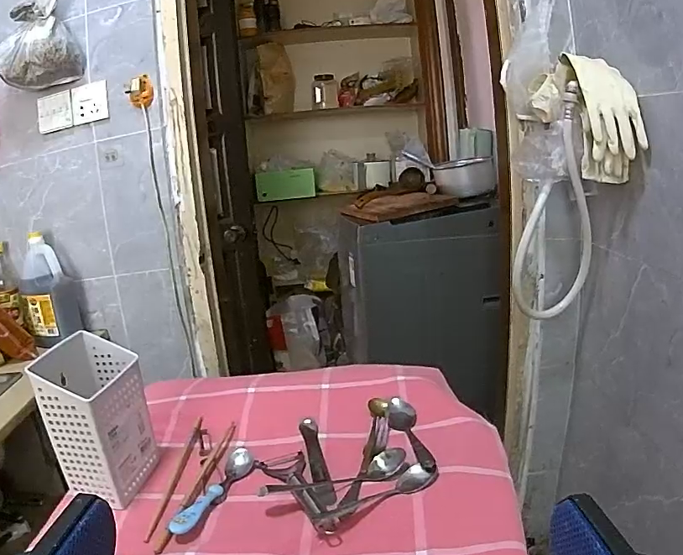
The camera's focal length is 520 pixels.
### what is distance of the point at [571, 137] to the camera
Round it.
About 85 cm.

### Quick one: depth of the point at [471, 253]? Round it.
Maybe 146 cm.

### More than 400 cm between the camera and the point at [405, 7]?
Nope

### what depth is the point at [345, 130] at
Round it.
It's 234 cm away.

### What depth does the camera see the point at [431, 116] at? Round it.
218 cm from the camera.

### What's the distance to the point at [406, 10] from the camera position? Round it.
Around 211 cm.

